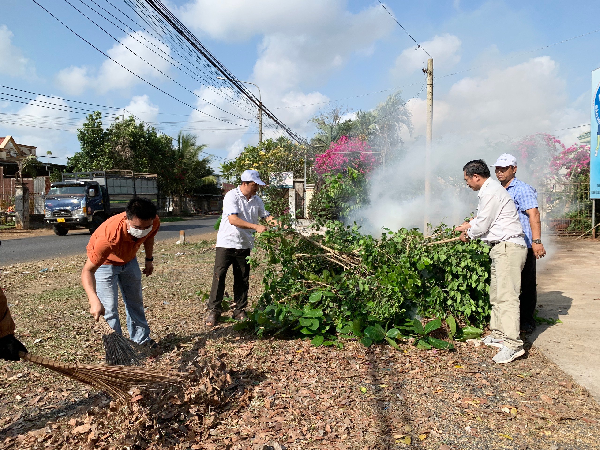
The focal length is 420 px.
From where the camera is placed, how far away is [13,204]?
67.1 feet

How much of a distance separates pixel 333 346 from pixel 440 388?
3.92 feet

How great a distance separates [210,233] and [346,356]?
14.6 meters

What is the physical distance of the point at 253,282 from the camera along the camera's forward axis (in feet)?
24.4

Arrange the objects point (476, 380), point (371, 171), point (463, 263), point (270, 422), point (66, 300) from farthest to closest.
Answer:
1. point (371, 171)
2. point (66, 300)
3. point (463, 263)
4. point (476, 380)
5. point (270, 422)

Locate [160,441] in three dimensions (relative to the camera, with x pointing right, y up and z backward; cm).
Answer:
(-88, -136, -265)

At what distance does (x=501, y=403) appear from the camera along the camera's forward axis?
3.04 m

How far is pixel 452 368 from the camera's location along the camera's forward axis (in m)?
3.64

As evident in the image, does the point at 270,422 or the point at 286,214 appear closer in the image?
the point at 270,422

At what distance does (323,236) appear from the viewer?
190 inches

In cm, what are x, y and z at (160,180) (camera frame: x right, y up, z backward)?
(-1025, 327, -3100)

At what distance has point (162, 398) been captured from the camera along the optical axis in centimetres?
289

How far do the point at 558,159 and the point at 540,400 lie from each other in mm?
13619

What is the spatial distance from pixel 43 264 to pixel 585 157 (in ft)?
52.9

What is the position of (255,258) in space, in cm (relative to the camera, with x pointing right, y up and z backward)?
(-51, -38, -477)

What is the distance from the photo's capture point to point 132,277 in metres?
3.94

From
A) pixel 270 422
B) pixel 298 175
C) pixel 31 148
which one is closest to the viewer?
pixel 270 422

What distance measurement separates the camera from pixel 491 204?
3.88 m

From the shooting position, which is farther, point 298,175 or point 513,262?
point 298,175

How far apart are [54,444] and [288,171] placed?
48.9ft

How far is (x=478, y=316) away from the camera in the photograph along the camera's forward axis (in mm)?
4531

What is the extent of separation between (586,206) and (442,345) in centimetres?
1227

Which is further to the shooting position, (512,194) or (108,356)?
(512,194)
